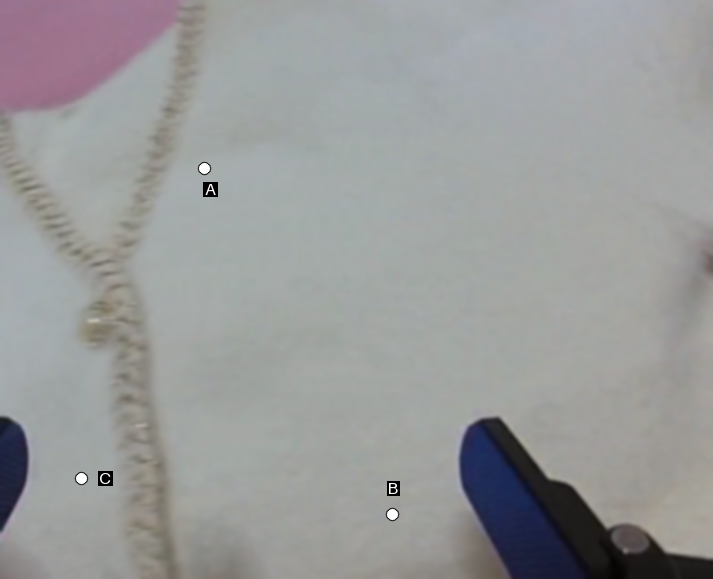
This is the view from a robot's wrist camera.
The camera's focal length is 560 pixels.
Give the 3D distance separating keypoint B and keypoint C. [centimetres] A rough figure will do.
12
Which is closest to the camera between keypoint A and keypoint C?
keypoint C
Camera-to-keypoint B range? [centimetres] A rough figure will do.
16
